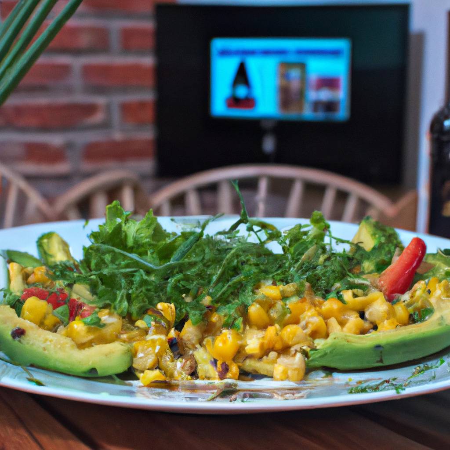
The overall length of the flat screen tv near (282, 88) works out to 0.6 m.
